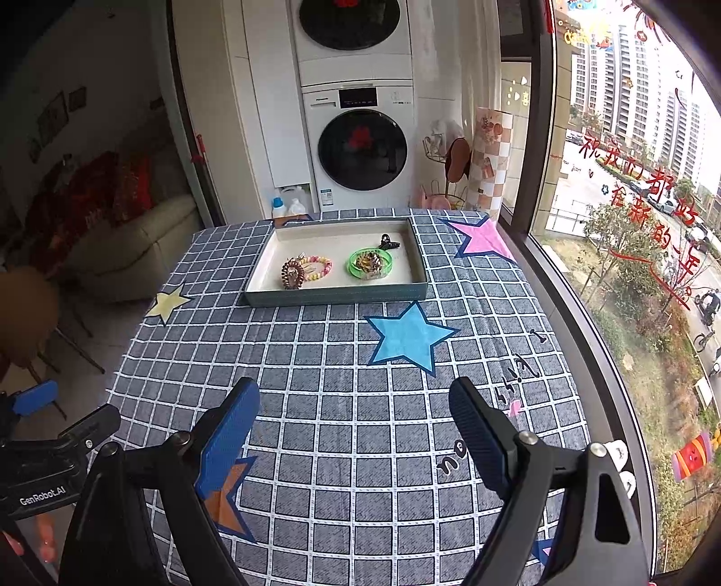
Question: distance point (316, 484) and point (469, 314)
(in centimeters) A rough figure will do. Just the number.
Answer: 31

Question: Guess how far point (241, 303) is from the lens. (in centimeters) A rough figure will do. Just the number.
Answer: 46

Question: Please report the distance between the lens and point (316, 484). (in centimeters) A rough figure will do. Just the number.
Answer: 25

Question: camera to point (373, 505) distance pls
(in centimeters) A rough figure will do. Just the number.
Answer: 23

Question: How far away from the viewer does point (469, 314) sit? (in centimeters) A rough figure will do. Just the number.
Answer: 39

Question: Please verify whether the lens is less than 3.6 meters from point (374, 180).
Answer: Yes

